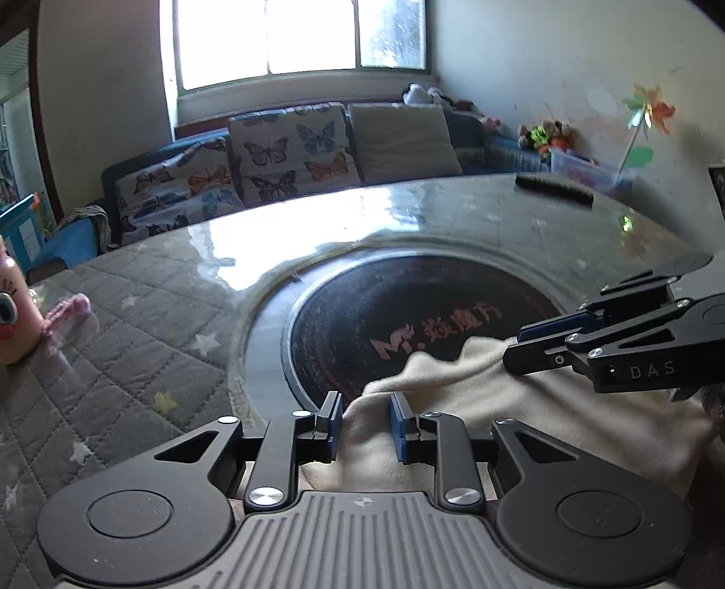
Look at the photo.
**Which is the closer of the two, the surface at (117,135) or the surface at (430,103)?**
surface at (117,135)

**Distance between the surface at (373,128) and the surface at (615,250) please
Give it in centimetres. Leave out the unit.**
160

**The surface at (117,135) is how far from the surface at (223,108) in centimetres? Leave out the unit.**
88

**Distance of the surface at (572,82) from the lens in centimetres? Leave out the unit.**
128

**How far into the scene is the surface at (373,128), counting from the camera in centimetres? Leave out the unit.**
163

**Range to the surface at (223,108) in centimetres? Leave out the unit.**
188

**So how far away from us is the surface at (167,343) in this picture in centimetres? Leave out the unit.**
24

**What's the spatial distance between the surface at (167,343) and the surface at (430,103) in centimetres? Leave out the unit.**
214

